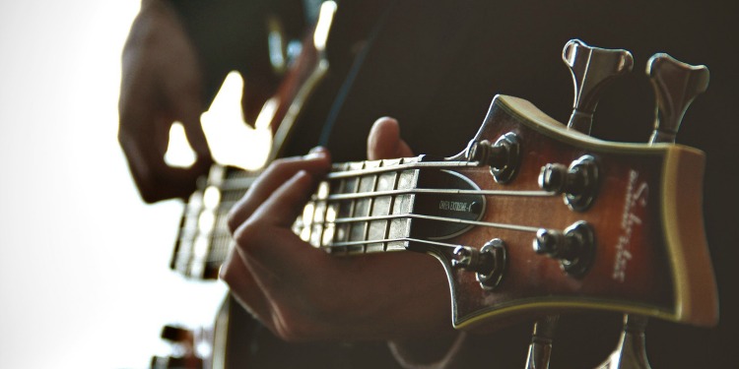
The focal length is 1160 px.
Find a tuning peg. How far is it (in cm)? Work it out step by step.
Pixel: (591, 78)
Edges: (575, 129), (600, 48)
Apparent span = sqrt((600 - 575)^2 + (129 - 48)^2) = 85 px
Physical span ≈ 3.7 cm
Depth = focal length * physical span / apparent span = 1160 * 3.7 / 85 = 50.5 cm
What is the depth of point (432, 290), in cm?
67.3
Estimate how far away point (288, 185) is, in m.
0.743
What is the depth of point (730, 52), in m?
0.593
